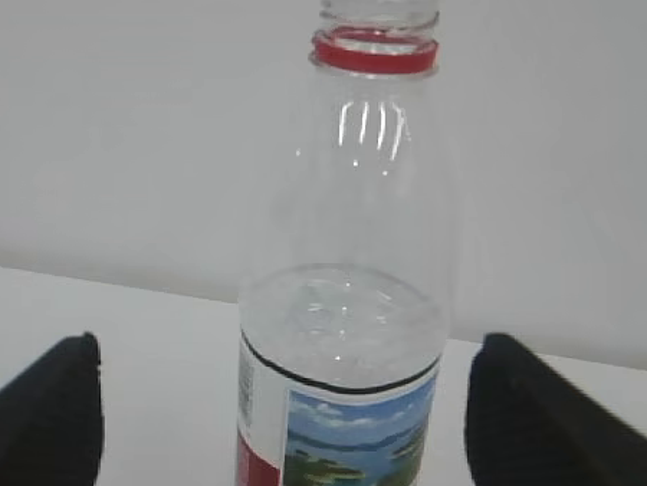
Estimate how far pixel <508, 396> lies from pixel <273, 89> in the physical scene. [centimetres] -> About 31.6 cm.
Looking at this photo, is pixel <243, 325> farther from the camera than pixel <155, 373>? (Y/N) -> N.
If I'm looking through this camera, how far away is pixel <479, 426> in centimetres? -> About 11.5 cm.
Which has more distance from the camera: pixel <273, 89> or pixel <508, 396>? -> Pixel <273, 89>.
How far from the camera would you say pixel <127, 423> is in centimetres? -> About 34.8 cm.
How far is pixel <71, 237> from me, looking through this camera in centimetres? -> About 46.4 cm.
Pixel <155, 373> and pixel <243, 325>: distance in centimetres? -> About 18.9 cm.
